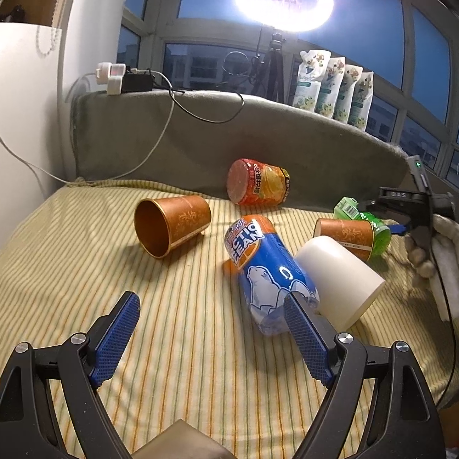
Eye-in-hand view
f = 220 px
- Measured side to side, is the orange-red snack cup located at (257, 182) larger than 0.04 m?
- yes
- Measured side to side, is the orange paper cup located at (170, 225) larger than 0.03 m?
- yes
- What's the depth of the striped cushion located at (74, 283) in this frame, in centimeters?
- It's 20.8 cm away.
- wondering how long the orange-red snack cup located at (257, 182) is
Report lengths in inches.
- It's 4.6 in long.
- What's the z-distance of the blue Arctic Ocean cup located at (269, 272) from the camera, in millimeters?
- That's 180 mm.
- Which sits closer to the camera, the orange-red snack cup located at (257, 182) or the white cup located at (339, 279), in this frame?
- The white cup is closer to the camera.
